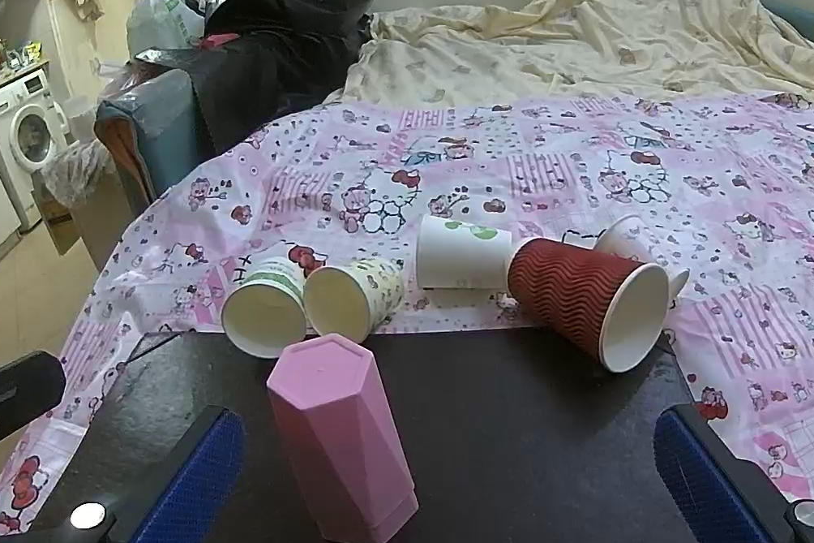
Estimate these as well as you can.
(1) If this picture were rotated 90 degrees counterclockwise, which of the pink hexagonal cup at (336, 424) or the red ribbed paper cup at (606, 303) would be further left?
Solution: the red ribbed paper cup
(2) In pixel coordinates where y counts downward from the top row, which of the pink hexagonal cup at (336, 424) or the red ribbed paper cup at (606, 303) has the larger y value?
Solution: the pink hexagonal cup
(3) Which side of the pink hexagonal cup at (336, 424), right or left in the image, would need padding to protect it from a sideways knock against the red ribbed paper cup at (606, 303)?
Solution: right
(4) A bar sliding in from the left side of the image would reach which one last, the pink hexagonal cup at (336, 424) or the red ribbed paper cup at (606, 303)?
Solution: the red ribbed paper cup
